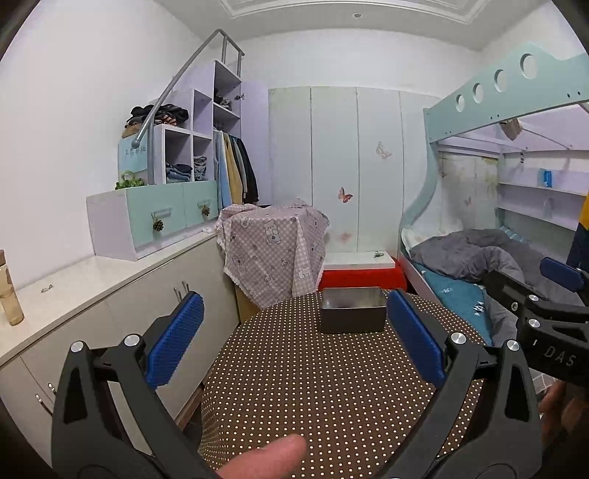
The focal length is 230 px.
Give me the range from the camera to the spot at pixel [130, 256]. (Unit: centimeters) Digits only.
74.6
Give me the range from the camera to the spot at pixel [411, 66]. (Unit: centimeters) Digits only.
151.9
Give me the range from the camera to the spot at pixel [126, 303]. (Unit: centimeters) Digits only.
56.1
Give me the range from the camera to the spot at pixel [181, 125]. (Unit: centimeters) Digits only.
107.4
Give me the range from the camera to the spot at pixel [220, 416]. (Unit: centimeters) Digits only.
23.7
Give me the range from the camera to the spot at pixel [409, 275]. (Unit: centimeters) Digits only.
155.7
